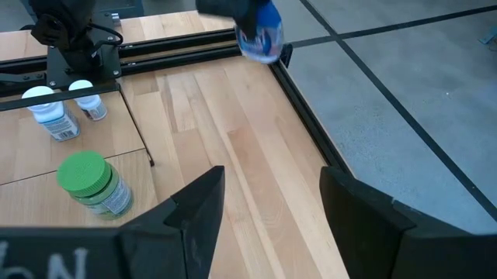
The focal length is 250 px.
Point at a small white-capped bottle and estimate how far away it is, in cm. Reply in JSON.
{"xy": [90, 103], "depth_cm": 41.3}
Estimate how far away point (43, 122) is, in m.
0.373
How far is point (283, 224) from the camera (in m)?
0.379
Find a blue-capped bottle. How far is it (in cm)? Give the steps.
Position in the image: (261, 47)
Endpoints: (238, 44), (282, 26)
Apparent size = sqrt((282 - 238)**2 + (44 - 26)**2) = 48 px
True size ~ 7.4 cm
Depth = focal length * true size / apparent size = 250 * 7.4 / 48 = 38.5 cm
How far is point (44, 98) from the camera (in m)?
0.242
